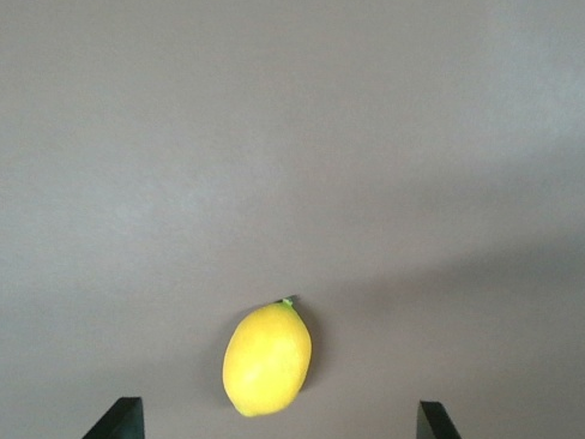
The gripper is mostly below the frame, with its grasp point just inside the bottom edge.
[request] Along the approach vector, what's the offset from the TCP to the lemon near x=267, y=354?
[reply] 159 millimetres
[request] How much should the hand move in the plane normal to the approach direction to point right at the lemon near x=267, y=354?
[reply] Left: 20 millimetres; down: 26 millimetres
